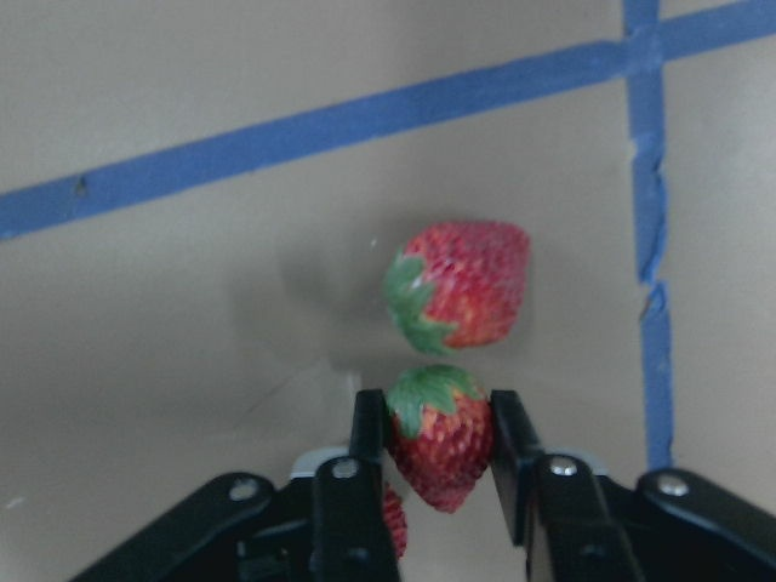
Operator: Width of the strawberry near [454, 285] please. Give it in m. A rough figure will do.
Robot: 0.03 meters
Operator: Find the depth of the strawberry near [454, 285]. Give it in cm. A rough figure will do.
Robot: 12 centimeters
